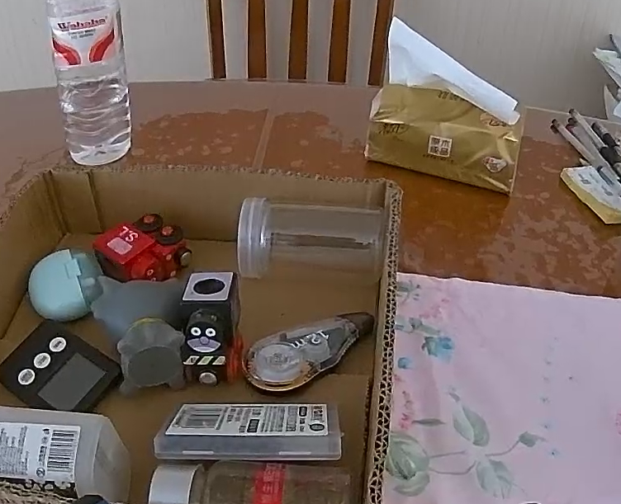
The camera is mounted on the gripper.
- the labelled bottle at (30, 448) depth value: 24 centimeters
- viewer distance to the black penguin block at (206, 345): 32 centimeters
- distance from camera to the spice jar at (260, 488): 25 centimeters
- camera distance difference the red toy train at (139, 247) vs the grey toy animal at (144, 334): 8 centimeters
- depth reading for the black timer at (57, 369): 33 centimeters
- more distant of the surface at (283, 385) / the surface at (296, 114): the surface at (296, 114)
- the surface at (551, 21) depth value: 120 centimeters
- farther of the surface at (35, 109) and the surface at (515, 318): the surface at (35, 109)
